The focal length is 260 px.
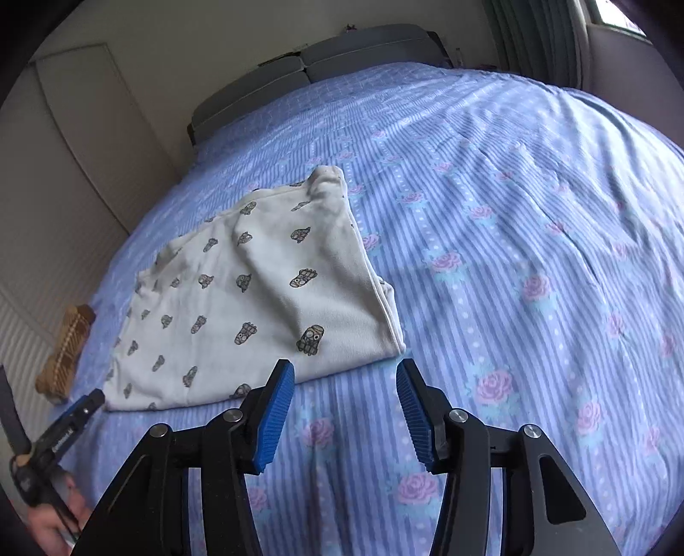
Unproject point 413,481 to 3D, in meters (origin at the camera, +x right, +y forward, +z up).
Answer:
(0.034, 0.105, -0.094)

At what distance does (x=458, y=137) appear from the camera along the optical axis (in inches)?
10.94

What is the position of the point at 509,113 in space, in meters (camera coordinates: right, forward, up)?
(0.273, 0.298, 0.303)

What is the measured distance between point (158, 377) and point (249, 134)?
47.26 inches

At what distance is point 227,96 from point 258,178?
165.1cm

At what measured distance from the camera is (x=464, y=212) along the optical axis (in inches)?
7.74

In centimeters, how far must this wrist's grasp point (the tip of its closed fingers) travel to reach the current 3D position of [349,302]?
5.5

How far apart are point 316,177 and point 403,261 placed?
16.1 cm

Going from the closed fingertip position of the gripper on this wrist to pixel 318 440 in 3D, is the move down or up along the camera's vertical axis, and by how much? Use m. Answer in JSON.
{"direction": "down", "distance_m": 0.048}

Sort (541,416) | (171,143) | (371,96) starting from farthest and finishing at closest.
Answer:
(171,143) → (371,96) → (541,416)

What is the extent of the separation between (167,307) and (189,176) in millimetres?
1088

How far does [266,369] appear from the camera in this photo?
173 mm

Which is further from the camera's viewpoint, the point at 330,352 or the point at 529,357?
the point at 330,352

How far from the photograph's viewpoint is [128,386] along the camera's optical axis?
21.8cm

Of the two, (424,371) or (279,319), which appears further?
(279,319)

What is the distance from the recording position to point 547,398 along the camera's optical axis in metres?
0.102

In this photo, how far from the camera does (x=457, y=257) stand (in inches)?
6.76

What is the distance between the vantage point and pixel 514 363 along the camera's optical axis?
12.0 cm

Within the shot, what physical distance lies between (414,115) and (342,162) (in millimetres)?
194

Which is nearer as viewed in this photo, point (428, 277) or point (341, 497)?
point (341, 497)

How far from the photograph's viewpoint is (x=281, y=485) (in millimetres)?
124

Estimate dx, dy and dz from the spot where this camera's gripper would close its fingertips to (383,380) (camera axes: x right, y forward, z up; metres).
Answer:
(0.020, 0.014, -0.012)

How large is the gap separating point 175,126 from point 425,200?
2.384 metres

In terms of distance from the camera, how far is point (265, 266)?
9.04 inches

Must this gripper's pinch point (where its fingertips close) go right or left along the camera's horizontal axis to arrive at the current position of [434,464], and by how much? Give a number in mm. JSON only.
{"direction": "right", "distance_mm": 25}

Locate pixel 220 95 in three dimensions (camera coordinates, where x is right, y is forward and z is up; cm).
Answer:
(-87.8, 130.2, 139.7)

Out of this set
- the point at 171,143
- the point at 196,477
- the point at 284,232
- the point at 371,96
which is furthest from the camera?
the point at 171,143
